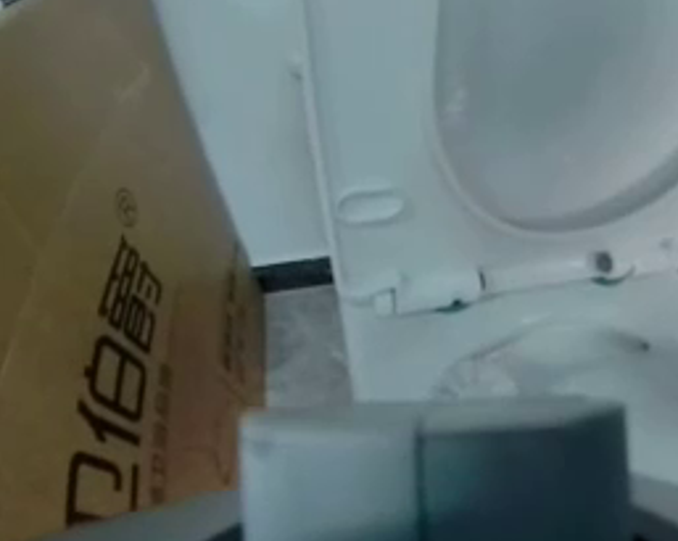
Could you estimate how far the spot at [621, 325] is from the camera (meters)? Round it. 0.32 meters
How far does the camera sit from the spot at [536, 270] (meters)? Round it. 0.32 meters
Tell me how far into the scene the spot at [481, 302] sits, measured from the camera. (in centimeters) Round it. 34 centimeters
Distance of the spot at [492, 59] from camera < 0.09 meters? no
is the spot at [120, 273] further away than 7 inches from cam yes
